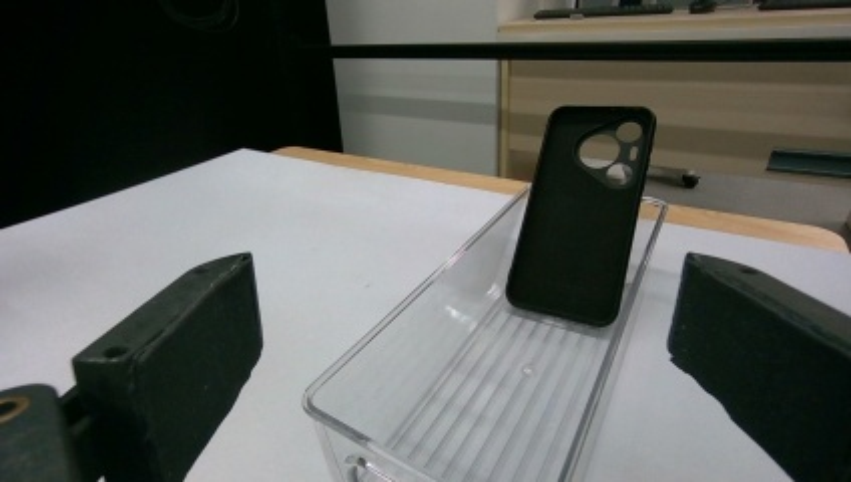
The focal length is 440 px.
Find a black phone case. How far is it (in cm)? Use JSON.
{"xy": [583, 215], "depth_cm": 31.9}
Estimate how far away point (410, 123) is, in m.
1.775
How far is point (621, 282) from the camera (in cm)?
28.9
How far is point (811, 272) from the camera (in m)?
0.338
